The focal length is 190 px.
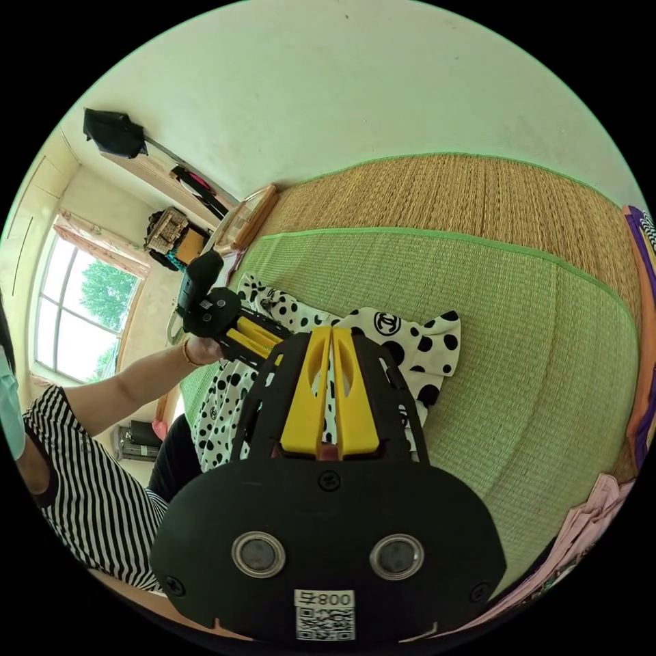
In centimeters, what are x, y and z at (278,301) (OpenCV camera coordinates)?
(-12.1, -7.0, 42.3)

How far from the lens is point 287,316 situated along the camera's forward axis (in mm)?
407

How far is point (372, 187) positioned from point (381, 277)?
11.02 inches

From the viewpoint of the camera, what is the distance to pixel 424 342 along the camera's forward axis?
0.214 m

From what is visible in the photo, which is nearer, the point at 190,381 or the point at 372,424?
the point at 372,424

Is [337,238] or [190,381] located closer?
[337,238]

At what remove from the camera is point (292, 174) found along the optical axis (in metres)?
0.616

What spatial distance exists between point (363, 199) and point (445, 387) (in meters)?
0.439

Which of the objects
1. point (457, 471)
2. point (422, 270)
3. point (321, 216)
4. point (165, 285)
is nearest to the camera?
point (457, 471)

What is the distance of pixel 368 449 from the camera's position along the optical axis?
2.31 inches

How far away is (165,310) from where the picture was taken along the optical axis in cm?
251.4

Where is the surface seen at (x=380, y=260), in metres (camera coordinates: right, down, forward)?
(0.088, -0.129, 0.320)

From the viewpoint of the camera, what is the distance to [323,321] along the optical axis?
33.8 cm

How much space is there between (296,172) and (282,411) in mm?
859

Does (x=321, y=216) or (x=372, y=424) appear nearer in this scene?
(x=372, y=424)

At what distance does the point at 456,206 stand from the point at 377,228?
0.161m

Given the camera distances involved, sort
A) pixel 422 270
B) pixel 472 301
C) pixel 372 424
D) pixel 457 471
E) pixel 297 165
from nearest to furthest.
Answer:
pixel 372 424, pixel 457 471, pixel 472 301, pixel 422 270, pixel 297 165

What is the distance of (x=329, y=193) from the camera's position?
0.491 m

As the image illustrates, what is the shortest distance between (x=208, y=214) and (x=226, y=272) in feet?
5.483

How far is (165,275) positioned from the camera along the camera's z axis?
7.564 feet

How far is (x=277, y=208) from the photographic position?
26.77 inches

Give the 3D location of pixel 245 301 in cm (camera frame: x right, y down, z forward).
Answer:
(-20.5, -7.4, 42.7)

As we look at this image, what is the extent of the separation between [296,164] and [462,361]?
81.2 centimetres
